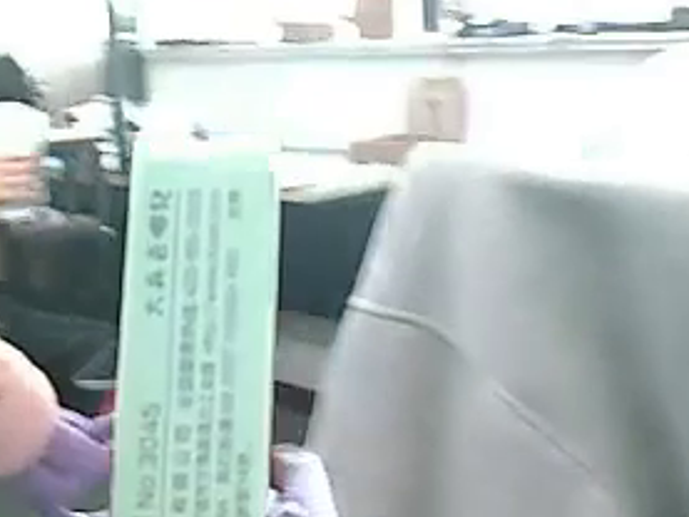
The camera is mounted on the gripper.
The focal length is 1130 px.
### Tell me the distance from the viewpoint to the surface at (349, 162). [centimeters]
Looks like 288.8 cm.

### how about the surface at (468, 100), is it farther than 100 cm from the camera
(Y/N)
Y

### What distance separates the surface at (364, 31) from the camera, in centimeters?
About 298.5 cm from the camera.

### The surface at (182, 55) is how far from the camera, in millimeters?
It's about 3383 mm away.

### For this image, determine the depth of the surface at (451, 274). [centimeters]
Roughly 55.5 cm.

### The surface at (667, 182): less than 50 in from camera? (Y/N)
Y

